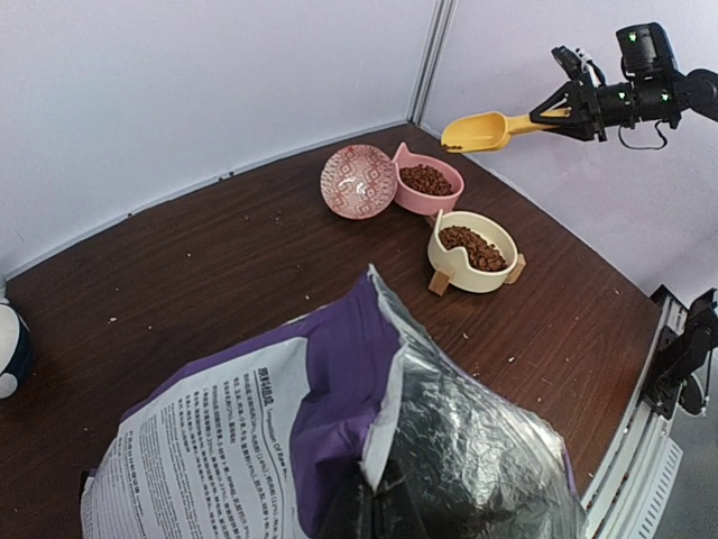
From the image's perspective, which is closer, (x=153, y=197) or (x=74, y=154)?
(x=74, y=154)

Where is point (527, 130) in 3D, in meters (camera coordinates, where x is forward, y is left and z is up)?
(0.478, -0.227, 0.214)

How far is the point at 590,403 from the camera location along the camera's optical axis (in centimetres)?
42.7

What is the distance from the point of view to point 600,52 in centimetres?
51.8

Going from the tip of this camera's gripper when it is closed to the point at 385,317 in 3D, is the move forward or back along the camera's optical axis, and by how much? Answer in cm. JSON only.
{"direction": "forward", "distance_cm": 4.3}

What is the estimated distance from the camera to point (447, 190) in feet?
2.05

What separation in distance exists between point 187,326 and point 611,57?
80.8 cm

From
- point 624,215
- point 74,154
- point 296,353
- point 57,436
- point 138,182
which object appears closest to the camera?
point 296,353

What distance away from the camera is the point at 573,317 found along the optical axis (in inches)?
20.69

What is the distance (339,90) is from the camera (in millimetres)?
686

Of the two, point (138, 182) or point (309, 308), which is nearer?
point (309, 308)

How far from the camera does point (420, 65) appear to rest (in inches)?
31.02

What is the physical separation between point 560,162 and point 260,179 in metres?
0.59

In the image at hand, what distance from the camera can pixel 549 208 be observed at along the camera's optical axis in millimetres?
761

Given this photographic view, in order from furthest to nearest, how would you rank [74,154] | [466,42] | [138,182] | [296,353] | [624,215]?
[466,42]
[624,215]
[138,182]
[74,154]
[296,353]

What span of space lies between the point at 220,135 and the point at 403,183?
0.32 meters

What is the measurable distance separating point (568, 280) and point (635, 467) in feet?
1.07

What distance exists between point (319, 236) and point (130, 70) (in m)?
0.37

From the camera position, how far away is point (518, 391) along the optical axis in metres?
0.43

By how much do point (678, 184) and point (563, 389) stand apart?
1.502ft

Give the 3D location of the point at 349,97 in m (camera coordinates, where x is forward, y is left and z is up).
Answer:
(0.718, 0.040, 0.379)

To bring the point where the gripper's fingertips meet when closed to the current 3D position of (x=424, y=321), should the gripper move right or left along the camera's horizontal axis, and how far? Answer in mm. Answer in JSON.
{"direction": "right", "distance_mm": 70}

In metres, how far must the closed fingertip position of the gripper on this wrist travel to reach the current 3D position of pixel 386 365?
0.03

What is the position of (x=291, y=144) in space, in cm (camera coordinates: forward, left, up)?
(69.1, 15.1, 26.5)

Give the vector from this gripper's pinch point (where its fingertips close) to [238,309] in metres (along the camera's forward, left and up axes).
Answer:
(0.345, 0.158, 0.019)

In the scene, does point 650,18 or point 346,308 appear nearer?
point 346,308

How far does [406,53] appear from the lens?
28.91 inches
